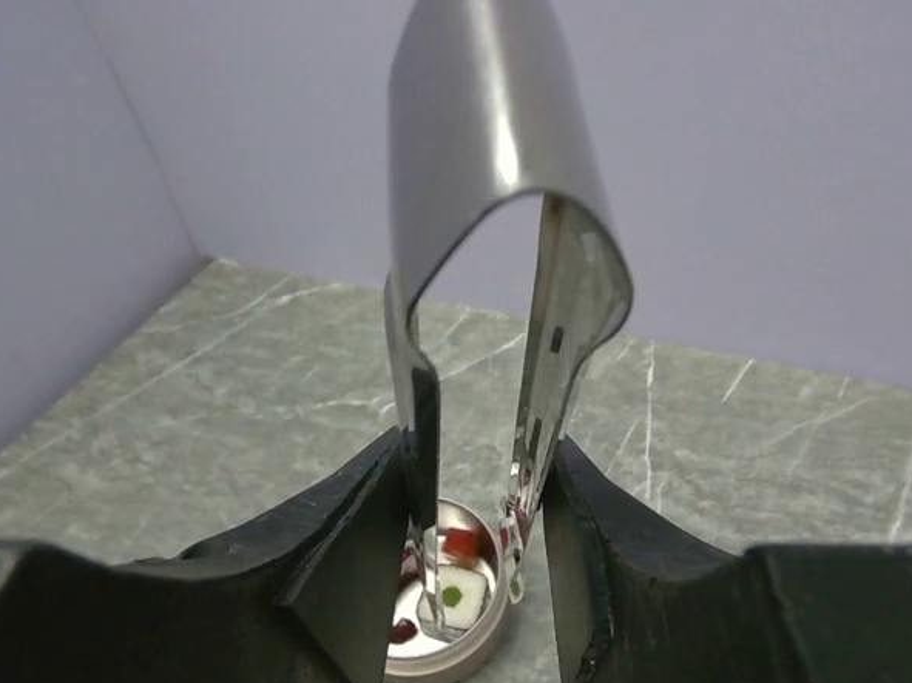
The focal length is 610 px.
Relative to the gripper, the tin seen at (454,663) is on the left.
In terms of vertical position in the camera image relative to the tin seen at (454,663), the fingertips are further up.
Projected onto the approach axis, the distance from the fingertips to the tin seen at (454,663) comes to 11 millimeters.
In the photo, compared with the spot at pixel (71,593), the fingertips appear higher.
